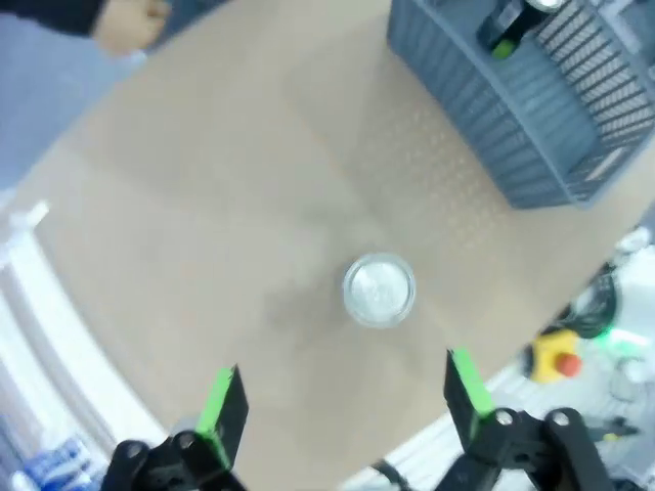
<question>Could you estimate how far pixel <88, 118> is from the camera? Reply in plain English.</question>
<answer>Maybe 15.4 inches.</answer>
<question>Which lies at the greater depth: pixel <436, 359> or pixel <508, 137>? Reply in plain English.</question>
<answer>It would be pixel <436, 359>.</answer>
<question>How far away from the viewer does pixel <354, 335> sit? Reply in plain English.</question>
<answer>Estimated at 16.2 inches.</answer>
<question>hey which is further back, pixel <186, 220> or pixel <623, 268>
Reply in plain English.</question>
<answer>Pixel <623, 268>, by depth.</answer>
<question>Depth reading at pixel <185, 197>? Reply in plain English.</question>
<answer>It's 15.7 inches away.</answer>
